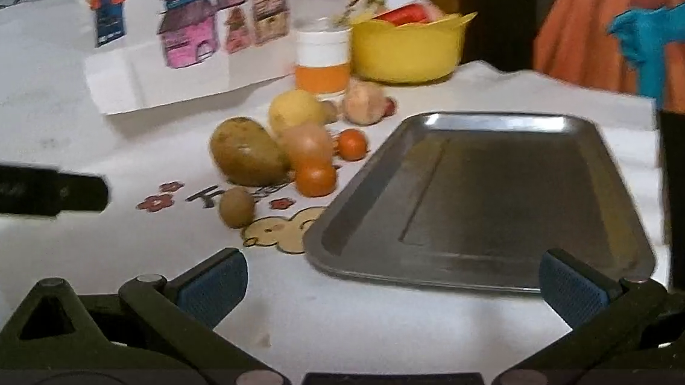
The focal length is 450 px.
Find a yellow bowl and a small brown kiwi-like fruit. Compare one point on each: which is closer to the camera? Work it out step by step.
Yellow bowl: pixel (409, 48), depth ≈ 63.4 cm
Small brown kiwi-like fruit: pixel (237, 206), depth ≈ 29.2 cm
Depths: 29.2 < 63.4
Closer: small brown kiwi-like fruit
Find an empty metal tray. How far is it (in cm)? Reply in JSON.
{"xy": [485, 199], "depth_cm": 33.6}
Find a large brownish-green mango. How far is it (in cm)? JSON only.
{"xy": [248, 152], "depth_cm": 34.4}
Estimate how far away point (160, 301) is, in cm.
7.5
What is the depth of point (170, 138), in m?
0.465
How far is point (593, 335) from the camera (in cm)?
6.6
